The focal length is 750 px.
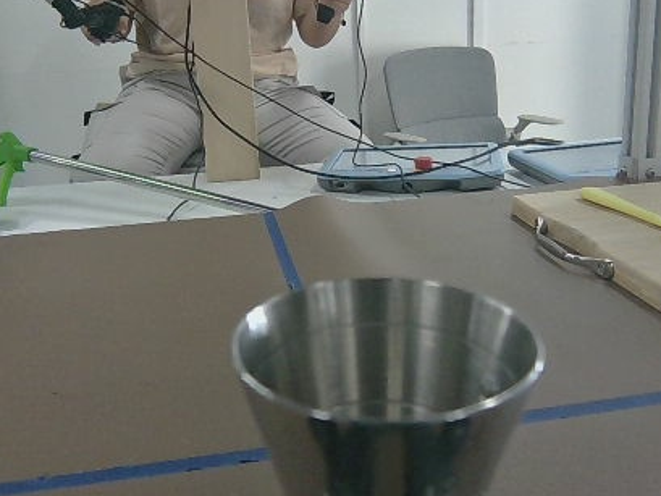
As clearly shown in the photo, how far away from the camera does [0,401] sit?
39.9 centimetres

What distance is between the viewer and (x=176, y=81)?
1668 mm

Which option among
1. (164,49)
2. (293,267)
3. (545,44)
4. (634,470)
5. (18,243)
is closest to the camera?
(634,470)

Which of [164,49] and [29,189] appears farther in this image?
[164,49]

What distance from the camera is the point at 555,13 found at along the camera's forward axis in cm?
270.4

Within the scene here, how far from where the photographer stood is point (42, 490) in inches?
12.80

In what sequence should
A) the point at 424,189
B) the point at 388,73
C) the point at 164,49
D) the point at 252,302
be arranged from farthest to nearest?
the point at 388,73 → the point at 164,49 → the point at 424,189 → the point at 252,302

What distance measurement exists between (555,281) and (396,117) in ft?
6.693

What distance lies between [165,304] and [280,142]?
1.083 meters

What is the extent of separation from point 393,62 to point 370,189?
4.566ft

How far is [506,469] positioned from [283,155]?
1.291 meters

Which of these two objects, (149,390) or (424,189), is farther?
(424,189)

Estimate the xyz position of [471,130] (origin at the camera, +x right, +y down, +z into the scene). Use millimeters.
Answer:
(484, -407, 2572)

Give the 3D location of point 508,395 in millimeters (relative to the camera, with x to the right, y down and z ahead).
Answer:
(42, 35, 182)

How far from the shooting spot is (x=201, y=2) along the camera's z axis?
1.224m

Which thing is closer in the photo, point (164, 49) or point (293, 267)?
point (293, 267)

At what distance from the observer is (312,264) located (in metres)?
0.576

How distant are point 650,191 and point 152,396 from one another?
18.95 inches

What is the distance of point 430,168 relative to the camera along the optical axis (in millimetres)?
1171

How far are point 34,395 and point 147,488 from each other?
11.7 cm

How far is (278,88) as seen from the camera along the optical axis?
169.5cm

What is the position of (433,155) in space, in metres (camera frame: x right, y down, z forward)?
(0.177, -0.158, 1.282)

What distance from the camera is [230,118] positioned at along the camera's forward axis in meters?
1.285
